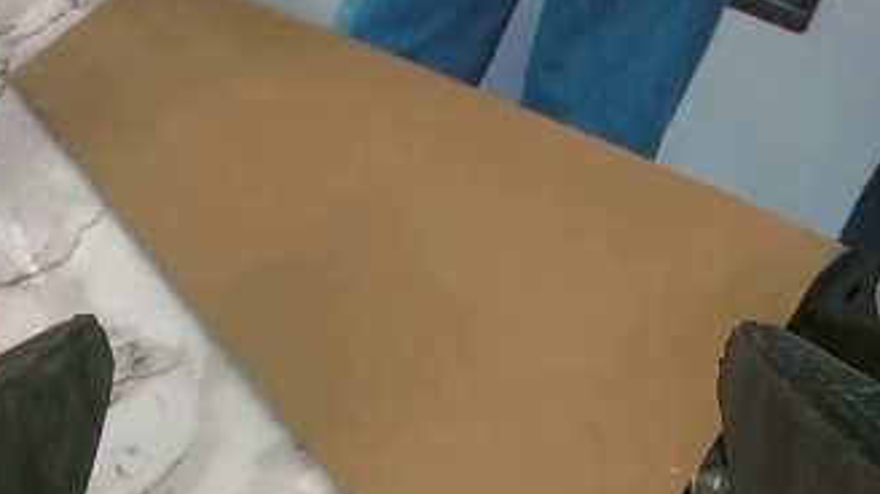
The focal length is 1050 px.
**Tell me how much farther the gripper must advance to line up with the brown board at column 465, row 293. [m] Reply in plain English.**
The brown board at column 465, row 293 lies ahead of the gripper tips, along the gripper axis, by 0.130 m.

